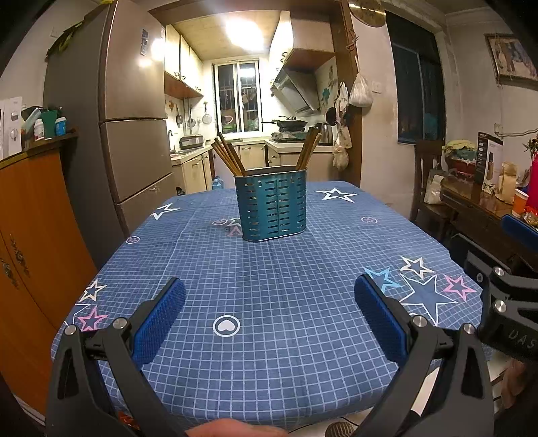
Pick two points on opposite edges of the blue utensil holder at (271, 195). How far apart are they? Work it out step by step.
Actual size ≈ 14.1 cm
Edges: (238, 207), (305, 198)
Apparent size = sqrt((305 - 238)^2 + (207 - 198)^2) = 68 px
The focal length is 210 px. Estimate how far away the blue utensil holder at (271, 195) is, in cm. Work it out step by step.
Distance = focal length * actual size / apparent size = 210 * 14.1 / 68 = 43.5 cm
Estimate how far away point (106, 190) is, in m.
0.659
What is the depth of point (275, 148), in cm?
170.4
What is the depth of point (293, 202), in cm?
42.2
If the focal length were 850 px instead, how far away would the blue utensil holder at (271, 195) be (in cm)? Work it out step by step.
Distance = focal length * actual size / apparent size = 850 * 14.1 / 68 = 176.2 cm
